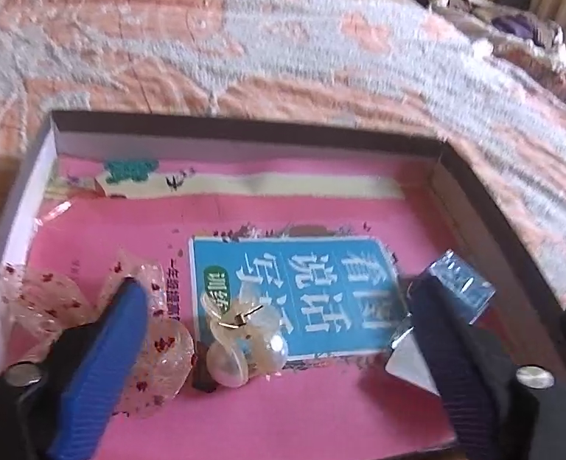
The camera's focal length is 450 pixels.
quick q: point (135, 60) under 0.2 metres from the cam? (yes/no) No.
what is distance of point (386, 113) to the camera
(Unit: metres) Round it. 0.42 metres.
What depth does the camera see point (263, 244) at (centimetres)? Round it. 27 centimetres.
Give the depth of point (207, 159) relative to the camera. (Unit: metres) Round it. 0.31 metres.
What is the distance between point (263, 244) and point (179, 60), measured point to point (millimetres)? 245 millimetres.
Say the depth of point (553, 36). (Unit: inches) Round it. 48 inches.
